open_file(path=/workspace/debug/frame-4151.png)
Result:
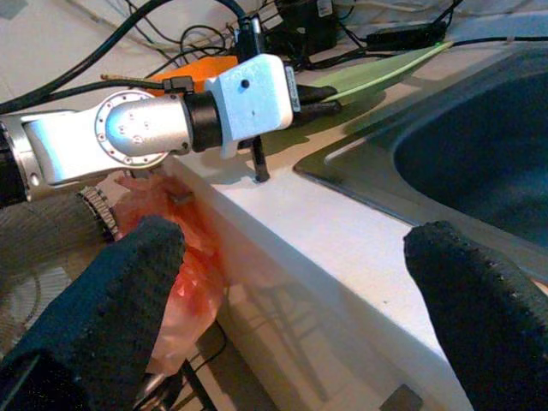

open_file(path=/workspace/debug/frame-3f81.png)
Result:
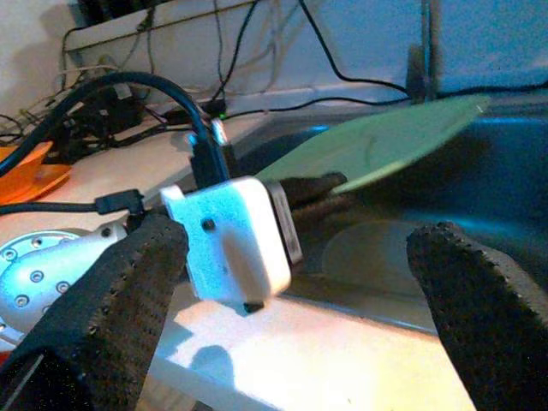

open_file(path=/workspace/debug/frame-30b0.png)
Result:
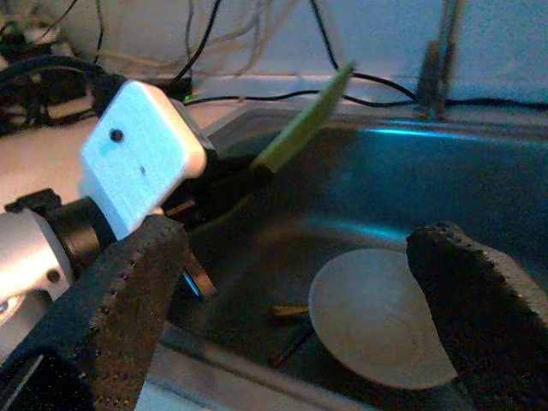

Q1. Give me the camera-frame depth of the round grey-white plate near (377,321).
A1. 36.9 centimetres

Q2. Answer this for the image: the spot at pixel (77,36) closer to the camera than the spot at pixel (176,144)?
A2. no

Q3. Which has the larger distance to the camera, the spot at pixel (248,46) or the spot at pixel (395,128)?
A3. the spot at pixel (248,46)

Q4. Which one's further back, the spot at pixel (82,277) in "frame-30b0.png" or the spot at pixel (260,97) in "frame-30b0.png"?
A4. the spot at pixel (260,97) in "frame-30b0.png"

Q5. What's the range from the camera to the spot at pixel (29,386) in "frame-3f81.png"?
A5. 5.0 centimetres

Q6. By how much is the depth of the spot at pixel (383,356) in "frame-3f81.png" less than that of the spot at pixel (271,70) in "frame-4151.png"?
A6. 4.6 centimetres

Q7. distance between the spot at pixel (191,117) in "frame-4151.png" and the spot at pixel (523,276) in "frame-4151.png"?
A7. 24.4 centimetres

